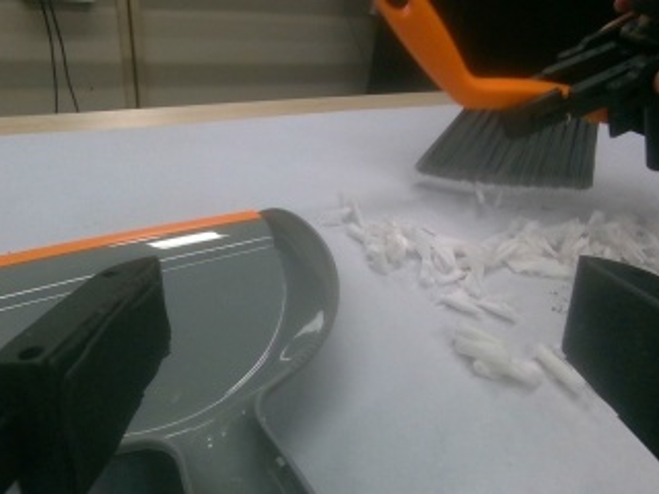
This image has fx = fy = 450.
The distance between the lens and the spot at pixel 620,470 is 178 mm.
When the spot at pixel 217,330 and the spot at pixel 186,122 are compared by distance to the camera, the closer is the spot at pixel 217,330.
In this image, the depth of the spot at pixel 215,83 is roughly 1481 mm.
From the viewpoint of this photo, the spot at pixel 365,287 is 247 mm away.
